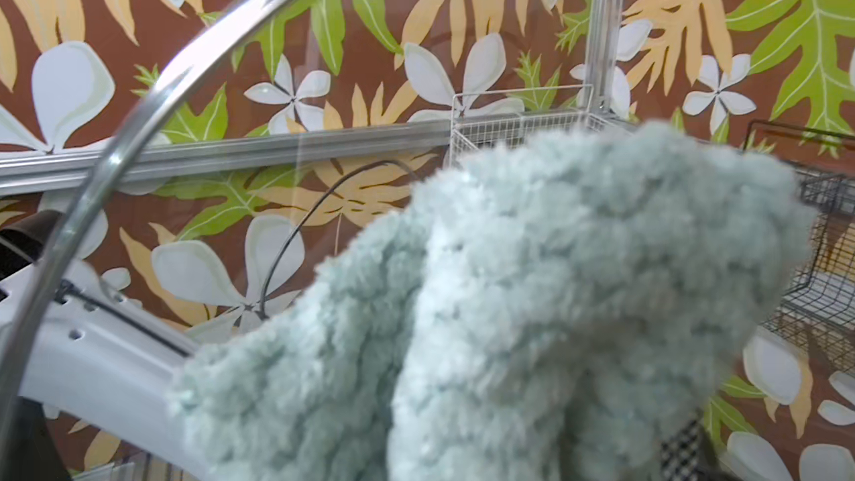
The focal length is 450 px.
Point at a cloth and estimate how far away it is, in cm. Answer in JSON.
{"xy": [527, 324], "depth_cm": 6.3}
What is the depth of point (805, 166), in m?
0.499
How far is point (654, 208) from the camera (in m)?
0.064
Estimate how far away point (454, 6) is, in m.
0.630
